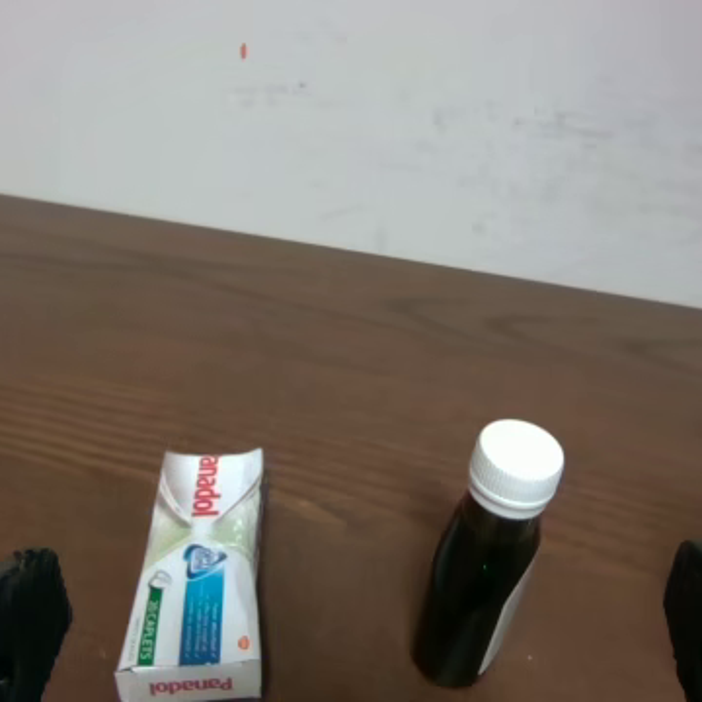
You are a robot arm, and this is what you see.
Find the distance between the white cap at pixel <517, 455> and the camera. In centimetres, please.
It's 21.3 centimetres away.
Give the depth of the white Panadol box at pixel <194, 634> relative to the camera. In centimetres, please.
23.2 centimetres.
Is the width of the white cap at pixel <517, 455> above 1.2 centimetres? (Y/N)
Y
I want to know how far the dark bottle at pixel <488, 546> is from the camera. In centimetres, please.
Its depth is about 22.0 centimetres.
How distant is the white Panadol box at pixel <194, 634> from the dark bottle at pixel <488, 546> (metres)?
It's about 0.112 metres.
